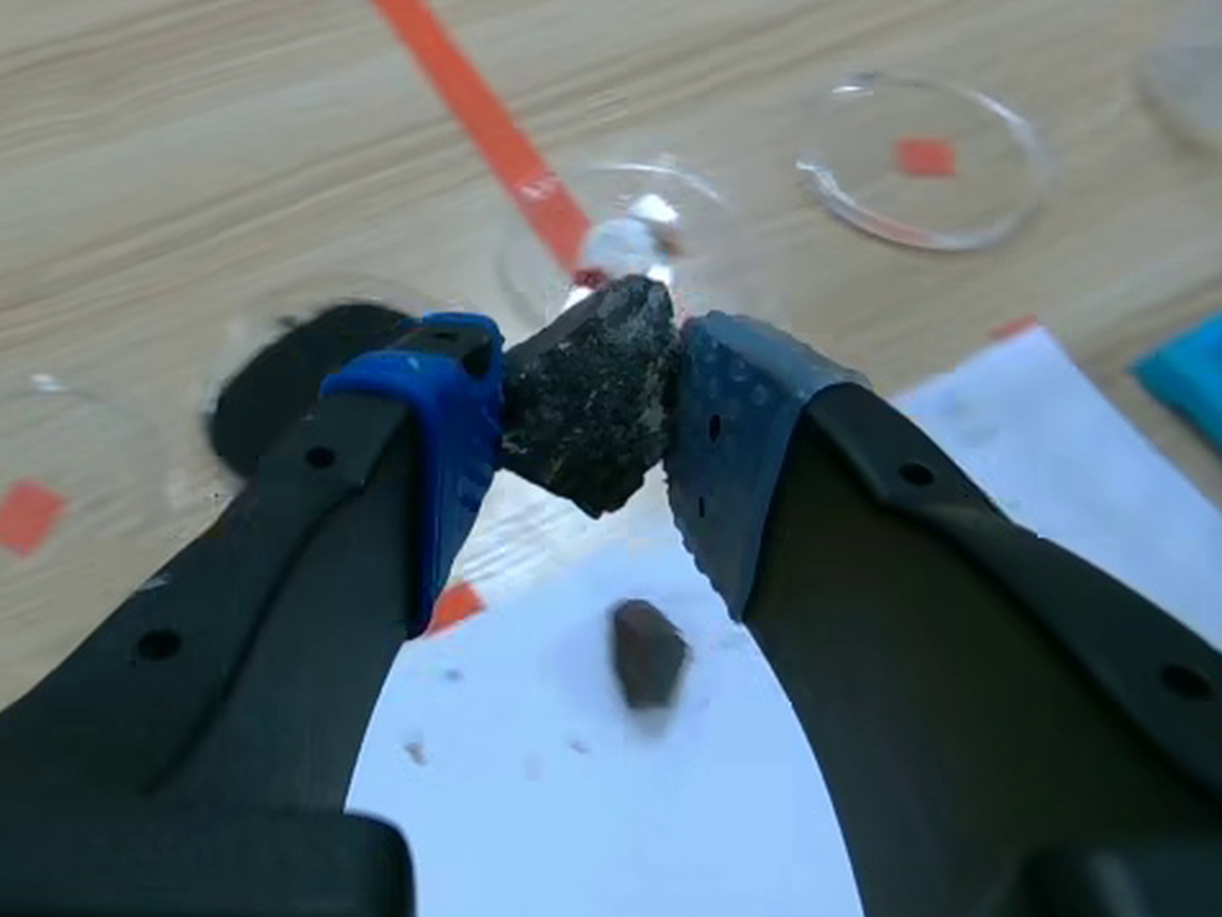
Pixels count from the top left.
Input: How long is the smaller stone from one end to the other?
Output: 2.9 cm
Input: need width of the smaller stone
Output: 2.0 cm
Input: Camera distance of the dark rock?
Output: 14.8 cm
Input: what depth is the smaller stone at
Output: 25.8 cm
